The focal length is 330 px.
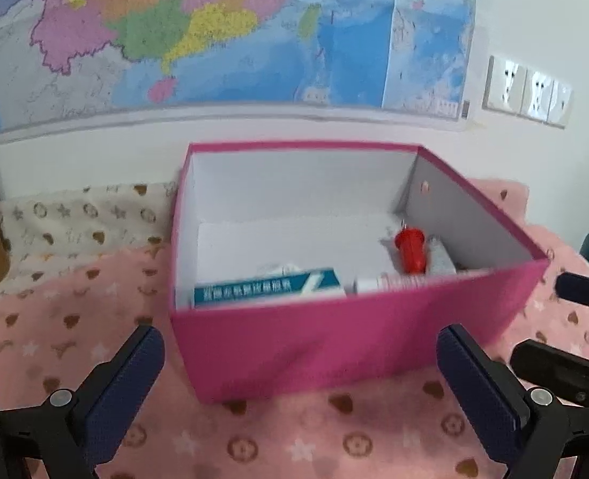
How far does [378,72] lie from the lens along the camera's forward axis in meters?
0.367

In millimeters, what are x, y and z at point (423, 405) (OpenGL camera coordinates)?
(100, -131, -223)

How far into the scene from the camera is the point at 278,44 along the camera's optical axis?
1.086ft

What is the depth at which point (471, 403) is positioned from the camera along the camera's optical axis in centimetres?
7.5

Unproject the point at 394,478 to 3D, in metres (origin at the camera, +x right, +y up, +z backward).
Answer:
(0.066, -0.162, -0.173)

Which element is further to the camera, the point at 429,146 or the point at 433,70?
the point at 429,146

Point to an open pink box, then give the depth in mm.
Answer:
[325,338], 193 mm

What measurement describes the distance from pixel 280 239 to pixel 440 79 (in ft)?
1.014

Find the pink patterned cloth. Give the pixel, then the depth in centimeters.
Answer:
(272, 450), 19.2 centimeters

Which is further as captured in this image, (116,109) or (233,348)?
(116,109)

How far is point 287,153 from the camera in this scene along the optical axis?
1.209ft

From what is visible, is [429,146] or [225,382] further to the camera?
[429,146]

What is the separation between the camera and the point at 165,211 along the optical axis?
385 millimetres

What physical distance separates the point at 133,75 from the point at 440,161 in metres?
0.379

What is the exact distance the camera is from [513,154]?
47.2cm

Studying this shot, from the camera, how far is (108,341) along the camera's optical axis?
0.251 metres

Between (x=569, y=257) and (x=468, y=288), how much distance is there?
380 millimetres

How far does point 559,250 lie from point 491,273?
0.360 metres

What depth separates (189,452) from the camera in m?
0.183
